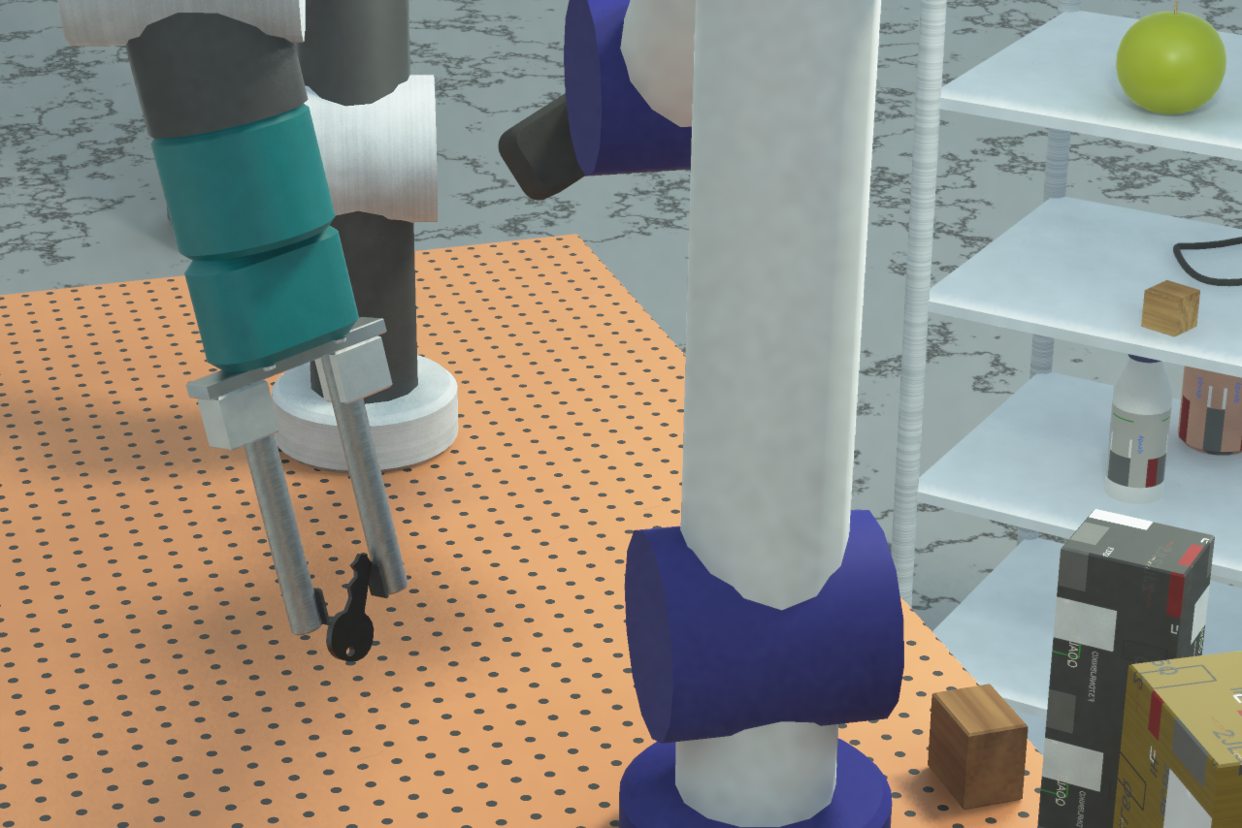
Q1. Between the block at <977, 746> and the key at <353, 618>, what's the distance?
[A] 11.3 inches [B] 84.5 inches [C] 43.2 inches [D] 22.1 inches
A1. A

Q2. From the camera's point of view, is the block at <977, 746> more than 67 inches away?
[A] No [B] Yes
A2. A

Q3. Based on this photo, what's the distance between the spot at pixel <237, 239> and the spot at pixel <1100, 789>?
[A] 9.8 inches [B] 23.8 inches [C] 15.2 inches [D] 6.3 inches
A3. C

Q4. Report the point-to-point distance between the spot at pixel <883, 641> and the spot at pixel <781, 651>.
[A] 1.7 inches [B] 1.0 inches
A4. A

Q5. Tell me the distance from the camera to the key at <353, 618>.
[A] 41.9 inches [B] 21.6 inches
A5. A

Q6. Is the distance from the camera to the spot at pixel <353, 45> smaller than the distance from the camera to the spot at pixel <883, 641>?
[A] Yes [B] No
A6. B

Q7. Which is further off, the spot at pixel <1100, 789> or the spot at pixel <448, 155>?
[A] the spot at pixel <1100, 789> [B] the spot at pixel <448, 155>
A7. B

